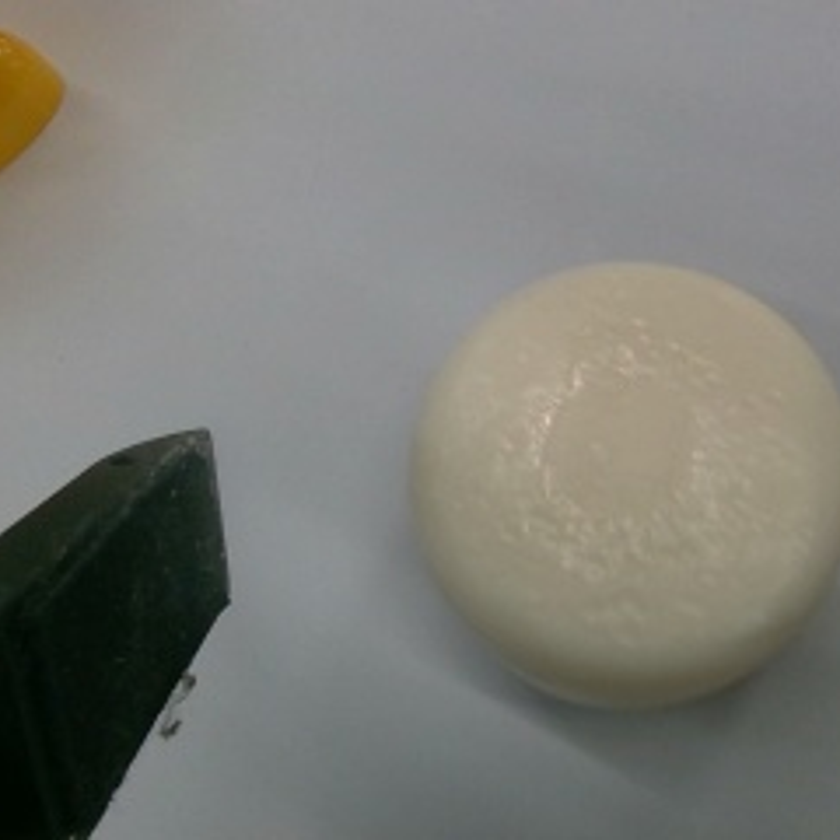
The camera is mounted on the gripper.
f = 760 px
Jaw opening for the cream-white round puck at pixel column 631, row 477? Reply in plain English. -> The true width of the cream-white round puck at pixel column 631, row 477 is 6.1 cm.
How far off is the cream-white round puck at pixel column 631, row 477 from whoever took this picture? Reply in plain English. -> The cream-white round puck at pixel column 631, row 477 has a depth from the camera of 10.2 cm.
